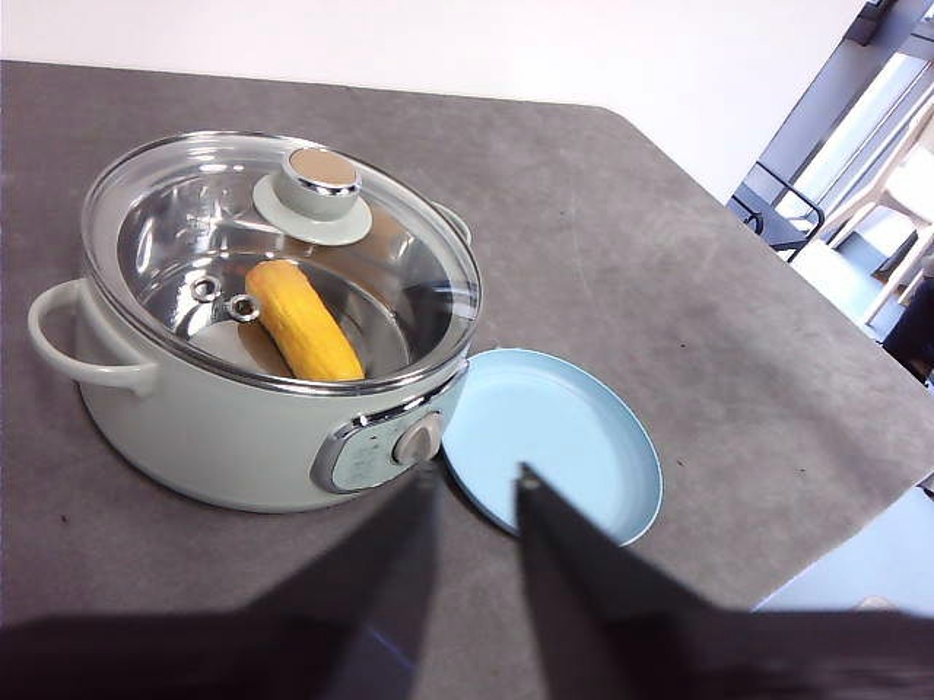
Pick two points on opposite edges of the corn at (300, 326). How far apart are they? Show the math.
Real size ≈ 4.3 cm
Endpoints: (274, 343), (329, 309)
Size in the image = √((329 - 274)² + (343 - 309)²) = 65 px
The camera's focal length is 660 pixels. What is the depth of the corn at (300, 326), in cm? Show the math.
Depth = focal length · real size / size in the image = 660 · 4.3 / 65 = 43.7 cm
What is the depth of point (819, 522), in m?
0.63
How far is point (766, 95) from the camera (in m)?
1.50
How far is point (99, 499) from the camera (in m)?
0.40
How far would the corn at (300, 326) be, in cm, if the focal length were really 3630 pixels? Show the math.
Depth = focal length · real size / size in the image = 3630 · 4.3 / 65 = 240.1 cm
